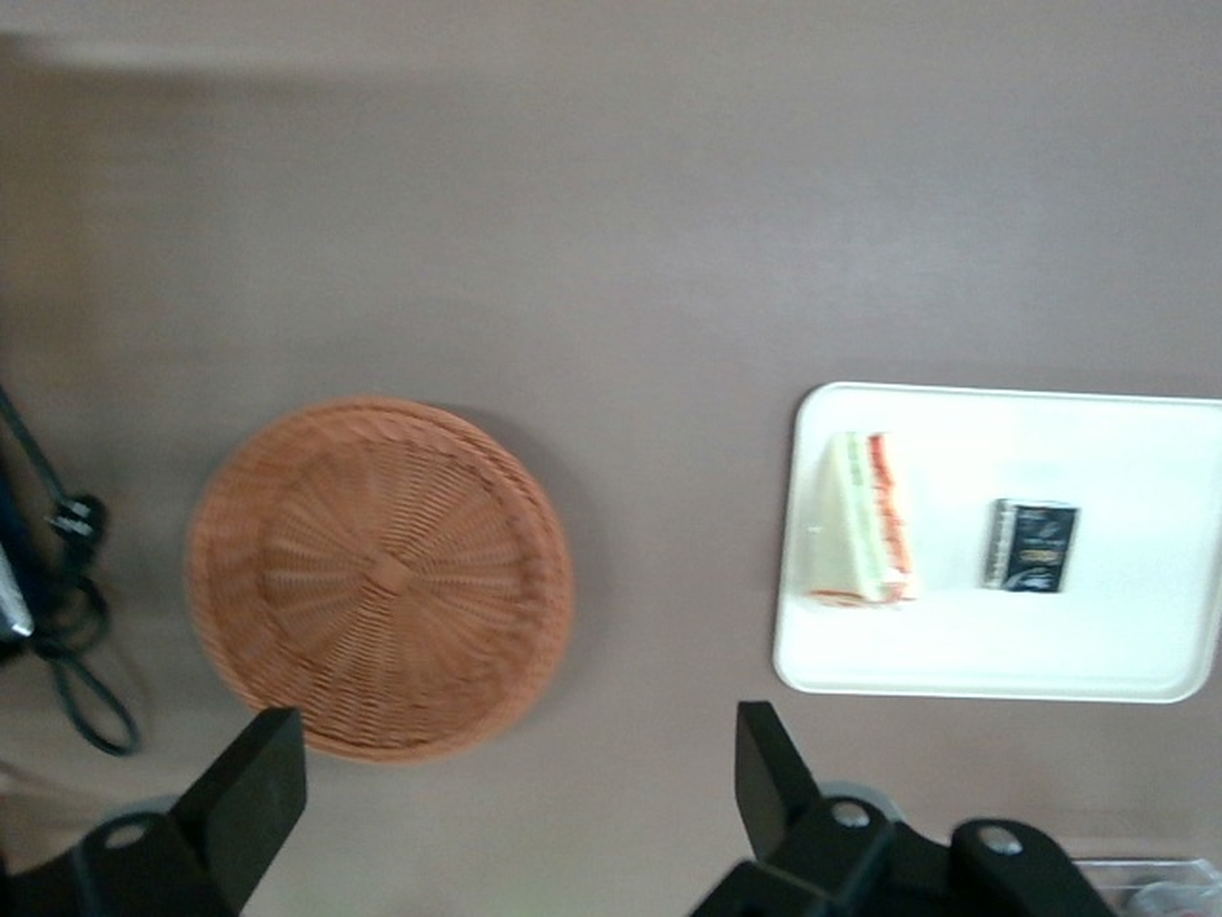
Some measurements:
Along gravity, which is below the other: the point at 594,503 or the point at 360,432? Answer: point at 594,503
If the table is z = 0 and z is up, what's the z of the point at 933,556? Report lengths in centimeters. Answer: 0.0
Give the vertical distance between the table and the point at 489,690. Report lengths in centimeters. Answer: 3.5
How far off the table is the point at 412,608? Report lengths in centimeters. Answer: 1.5
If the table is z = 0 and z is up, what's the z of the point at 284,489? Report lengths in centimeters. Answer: 1.7
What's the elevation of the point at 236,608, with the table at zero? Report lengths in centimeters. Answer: 3.4
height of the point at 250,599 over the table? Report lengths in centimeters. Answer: 2.4
